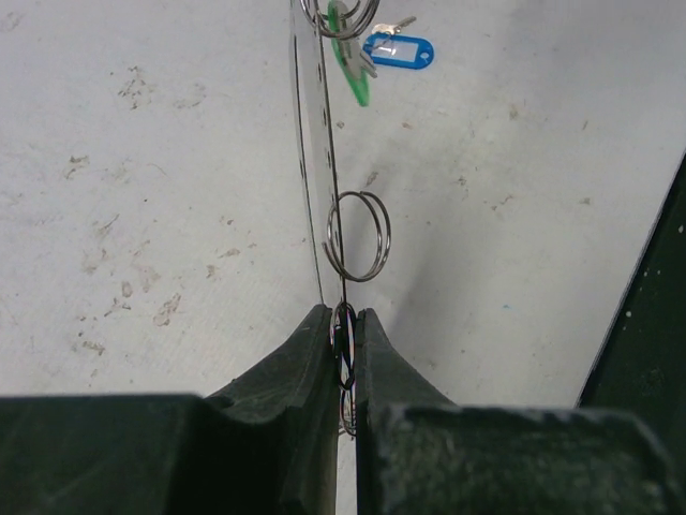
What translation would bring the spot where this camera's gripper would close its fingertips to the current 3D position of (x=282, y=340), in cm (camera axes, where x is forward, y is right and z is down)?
(11.7, -3.6, 2.9)

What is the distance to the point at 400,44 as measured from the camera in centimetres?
31.2

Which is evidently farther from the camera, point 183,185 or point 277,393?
point 183,185

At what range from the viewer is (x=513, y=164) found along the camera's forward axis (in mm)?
273

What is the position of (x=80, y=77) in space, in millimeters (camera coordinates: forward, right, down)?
(354, -196, -134)

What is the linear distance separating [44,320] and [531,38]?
361 millimetres

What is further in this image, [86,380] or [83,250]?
[83,250]

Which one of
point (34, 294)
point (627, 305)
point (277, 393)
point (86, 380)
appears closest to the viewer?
point (277, 393)

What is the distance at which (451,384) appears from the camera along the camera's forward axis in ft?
0.80

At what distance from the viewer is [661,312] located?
0.767ft

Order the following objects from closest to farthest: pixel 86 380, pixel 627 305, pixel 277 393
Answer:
pixel 277 393, pixel 627 305, pixel 86 380

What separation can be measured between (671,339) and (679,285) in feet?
0.10

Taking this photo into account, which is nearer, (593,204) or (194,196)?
(593,204)

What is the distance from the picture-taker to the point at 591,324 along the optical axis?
0.24 meters

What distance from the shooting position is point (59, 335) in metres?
0.29

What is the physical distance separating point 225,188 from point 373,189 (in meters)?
0.10

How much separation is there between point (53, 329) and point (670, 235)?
1.206 ft

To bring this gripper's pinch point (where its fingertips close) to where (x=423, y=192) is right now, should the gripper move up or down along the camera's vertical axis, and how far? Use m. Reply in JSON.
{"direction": "up", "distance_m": 0.058}

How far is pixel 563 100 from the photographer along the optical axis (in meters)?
0.28

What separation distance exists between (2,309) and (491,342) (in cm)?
30.4

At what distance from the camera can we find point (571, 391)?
23.1cm

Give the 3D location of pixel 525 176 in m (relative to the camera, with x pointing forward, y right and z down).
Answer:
(0.270, 0.108, -0.048)

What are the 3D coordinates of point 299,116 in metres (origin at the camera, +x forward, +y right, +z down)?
(0.310, -0.028, -0.093)

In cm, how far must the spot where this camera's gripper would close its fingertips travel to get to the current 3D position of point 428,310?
11.7

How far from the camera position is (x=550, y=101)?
282mm

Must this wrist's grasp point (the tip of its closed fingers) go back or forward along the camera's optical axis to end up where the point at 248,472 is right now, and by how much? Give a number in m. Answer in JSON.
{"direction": "back", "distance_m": 0.098}

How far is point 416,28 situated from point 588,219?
172 millimetres
